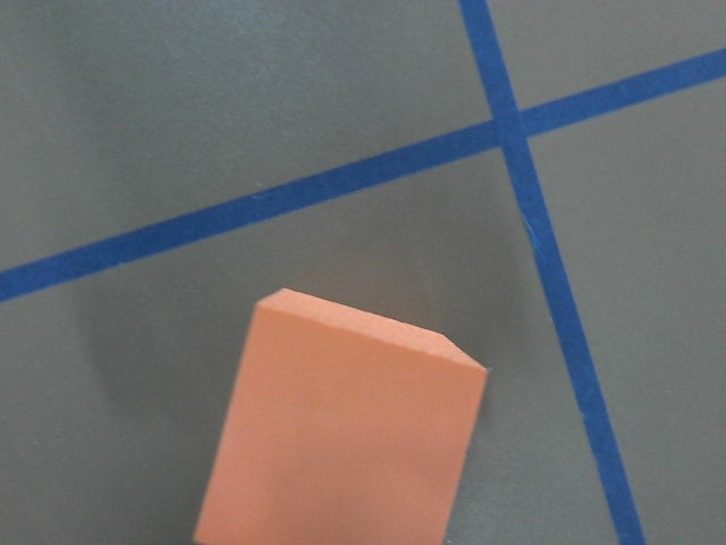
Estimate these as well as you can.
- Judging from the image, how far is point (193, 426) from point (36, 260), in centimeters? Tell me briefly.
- The direct distance between point (193, 426) and point (36, 260) works out to 8.3 cm.
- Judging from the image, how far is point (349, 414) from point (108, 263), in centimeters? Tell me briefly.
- The direct distance between point (349, 414) and point (108, 263) works out to 11.6 cm.
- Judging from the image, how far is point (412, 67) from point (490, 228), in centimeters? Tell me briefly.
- The direct distance between point (412, 67) and point (490, 228) works out to 6.6 cm.
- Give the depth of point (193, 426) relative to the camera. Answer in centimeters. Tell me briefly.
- Along the camera's viewing axis, point (193, 426) is 19.5 cm out.
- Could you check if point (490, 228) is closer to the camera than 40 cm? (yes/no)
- Yes
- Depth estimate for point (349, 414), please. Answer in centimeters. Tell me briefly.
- The distance between the lens and point (349, 414) is 12.6 cm.
